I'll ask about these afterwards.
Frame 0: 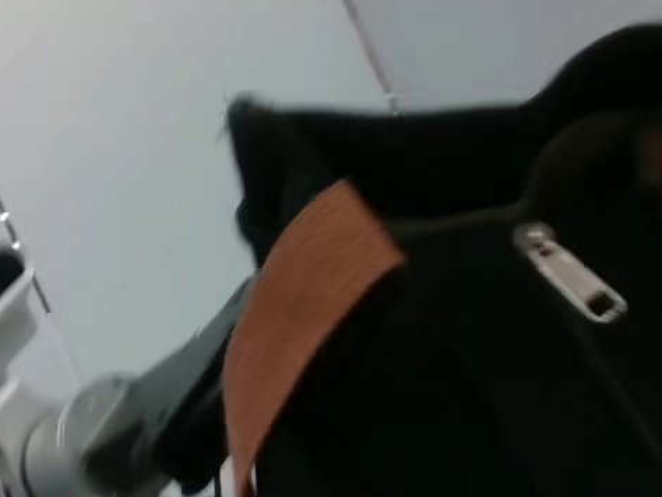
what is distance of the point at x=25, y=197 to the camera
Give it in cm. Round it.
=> 75 centimeters
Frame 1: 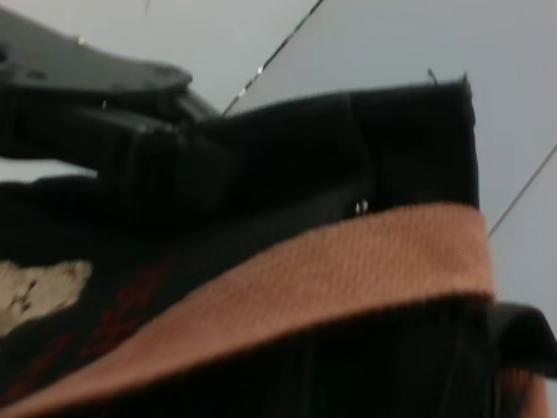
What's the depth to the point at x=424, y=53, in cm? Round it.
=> 83 centimeters
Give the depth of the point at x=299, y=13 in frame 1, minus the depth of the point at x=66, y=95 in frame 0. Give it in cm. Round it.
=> 16 centimeters
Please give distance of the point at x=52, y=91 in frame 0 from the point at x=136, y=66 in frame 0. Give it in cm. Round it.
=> 8 centimeters
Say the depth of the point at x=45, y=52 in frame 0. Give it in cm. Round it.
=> 77 centimeters
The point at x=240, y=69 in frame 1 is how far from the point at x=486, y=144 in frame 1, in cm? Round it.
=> 32 centimeters
